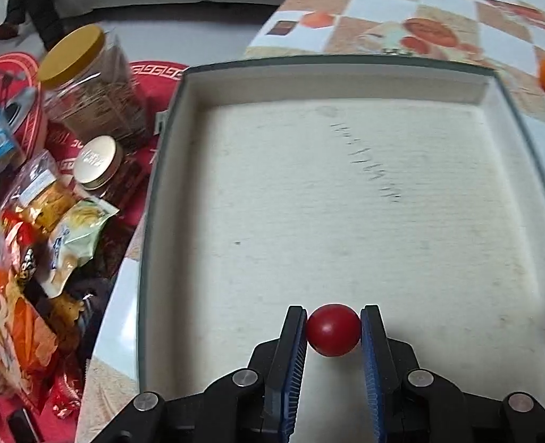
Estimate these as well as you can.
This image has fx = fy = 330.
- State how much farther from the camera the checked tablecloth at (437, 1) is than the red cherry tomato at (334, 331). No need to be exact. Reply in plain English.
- From the camera, the checked tablecloth at (437, 1) is more distant than the red cherry tomato at (334, 331) by 0.15 m.
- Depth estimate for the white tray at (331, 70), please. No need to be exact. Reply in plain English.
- The z-distance from the camera to the white tray at (331, 70) is 0.19 m.
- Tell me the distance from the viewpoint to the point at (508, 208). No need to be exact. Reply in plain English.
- The point at (508, 208) lies at roughly 0.16 m from the camera.
